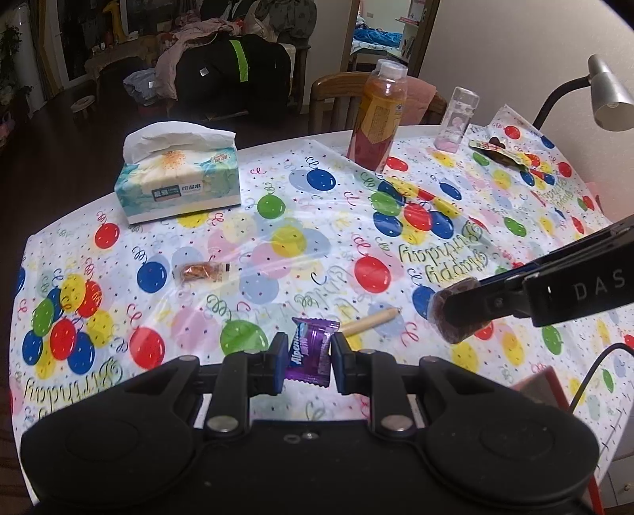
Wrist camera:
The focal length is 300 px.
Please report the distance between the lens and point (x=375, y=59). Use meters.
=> 2.66
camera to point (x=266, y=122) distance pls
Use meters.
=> 1.77
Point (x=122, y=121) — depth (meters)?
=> 1.82
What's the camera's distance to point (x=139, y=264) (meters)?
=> 0.31
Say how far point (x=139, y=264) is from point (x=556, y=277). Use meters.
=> 0.38
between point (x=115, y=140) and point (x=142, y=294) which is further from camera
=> point (x=115, y=140)
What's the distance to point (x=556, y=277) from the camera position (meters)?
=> 0.07
